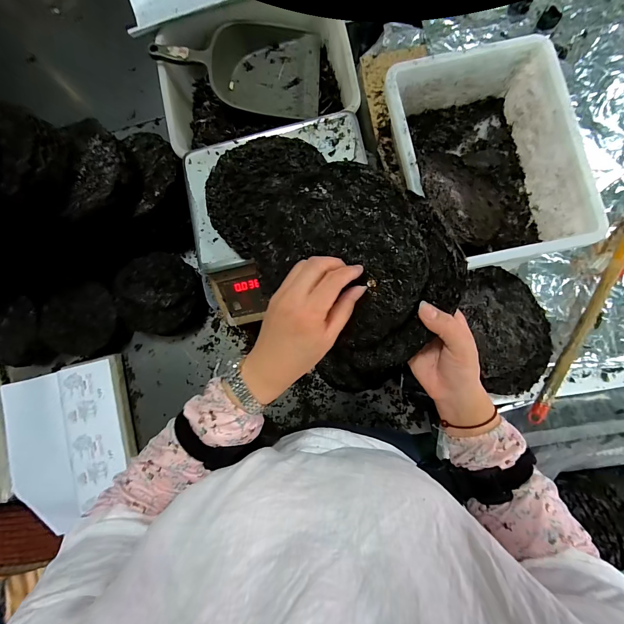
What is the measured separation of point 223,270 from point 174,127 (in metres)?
0.349

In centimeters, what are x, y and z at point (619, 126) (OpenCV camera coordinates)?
(59.7, -36.0, 58.8)

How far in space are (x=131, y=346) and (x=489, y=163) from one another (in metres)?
0.955

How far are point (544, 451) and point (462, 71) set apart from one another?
2.319 ft

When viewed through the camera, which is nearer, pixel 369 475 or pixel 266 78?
pixel 369 475

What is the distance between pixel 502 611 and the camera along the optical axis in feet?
0.565

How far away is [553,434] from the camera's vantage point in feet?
1.856

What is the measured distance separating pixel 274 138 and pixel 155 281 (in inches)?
18.33

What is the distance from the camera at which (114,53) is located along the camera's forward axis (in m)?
1.148

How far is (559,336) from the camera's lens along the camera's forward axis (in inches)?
22.61

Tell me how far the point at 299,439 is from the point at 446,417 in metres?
0.220

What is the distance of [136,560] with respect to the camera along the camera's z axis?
213mm

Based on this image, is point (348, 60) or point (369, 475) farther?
point (348, 60)

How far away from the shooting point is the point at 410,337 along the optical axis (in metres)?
0.324

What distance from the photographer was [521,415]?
582mm

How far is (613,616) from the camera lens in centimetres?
19.9

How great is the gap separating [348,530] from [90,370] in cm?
84.9

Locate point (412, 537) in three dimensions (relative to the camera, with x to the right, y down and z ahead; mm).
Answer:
(70, 157, 211)

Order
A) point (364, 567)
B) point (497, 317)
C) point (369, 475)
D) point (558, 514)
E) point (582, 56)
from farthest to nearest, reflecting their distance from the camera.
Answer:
point (582, 56) → point (497, 317) → point (558, 514) → point (369, 475) → point (364, 567)

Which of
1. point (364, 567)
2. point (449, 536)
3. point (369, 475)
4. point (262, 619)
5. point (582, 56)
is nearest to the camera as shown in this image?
point (262, 619)

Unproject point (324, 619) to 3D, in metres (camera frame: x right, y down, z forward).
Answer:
(0.007, 0.166, 0.163)

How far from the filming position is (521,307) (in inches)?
21.58

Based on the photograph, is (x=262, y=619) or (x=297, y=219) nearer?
(x=262, y=619)
